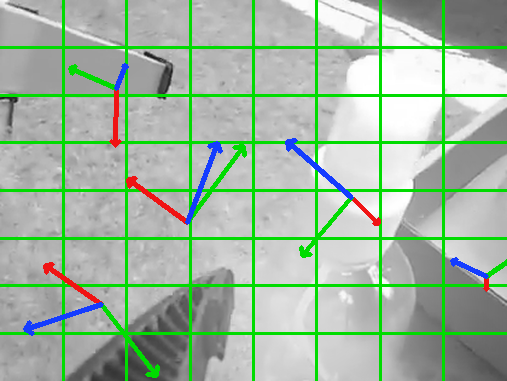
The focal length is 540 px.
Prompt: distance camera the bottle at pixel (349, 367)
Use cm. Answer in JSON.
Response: {"result_cm": 13.8}

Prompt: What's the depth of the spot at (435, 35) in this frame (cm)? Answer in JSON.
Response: {"result_cm": 39.5}

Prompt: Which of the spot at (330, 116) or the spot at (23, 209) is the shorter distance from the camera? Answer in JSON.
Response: {"result": "spot at (23, 209)"}

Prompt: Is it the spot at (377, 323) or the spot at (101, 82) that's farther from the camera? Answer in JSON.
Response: {"result": "spot at (101, 82)"}

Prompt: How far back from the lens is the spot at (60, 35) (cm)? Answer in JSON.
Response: {"result_cm": 15.6}

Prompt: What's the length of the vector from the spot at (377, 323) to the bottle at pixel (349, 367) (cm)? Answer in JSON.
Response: {"result_cm": 1.6}

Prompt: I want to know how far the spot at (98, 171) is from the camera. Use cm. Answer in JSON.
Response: {"result_cm": 28.8}

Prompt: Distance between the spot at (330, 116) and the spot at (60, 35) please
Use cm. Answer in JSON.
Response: {"result_cm": 19.4}

